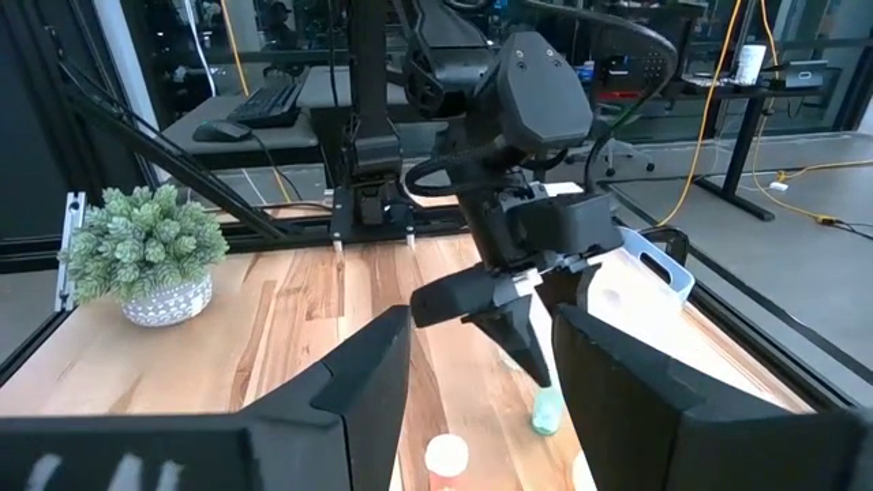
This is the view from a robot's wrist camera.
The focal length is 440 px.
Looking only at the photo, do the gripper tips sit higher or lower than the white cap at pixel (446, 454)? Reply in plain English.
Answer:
The gripper tips are higher in the photo.
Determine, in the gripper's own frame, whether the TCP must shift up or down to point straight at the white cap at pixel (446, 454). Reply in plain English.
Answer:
To aim directly at the white cap at pixel (446, 454), the end effector must shift, in its own frame, down.
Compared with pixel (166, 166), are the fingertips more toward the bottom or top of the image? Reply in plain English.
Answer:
The fingertips are nearer the bottom of the image than pixel (166, 166).
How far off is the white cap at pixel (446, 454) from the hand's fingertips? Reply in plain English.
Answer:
The white cap at pixel (446, 454) lies roughly 18.8 centimetres from the fingertips.
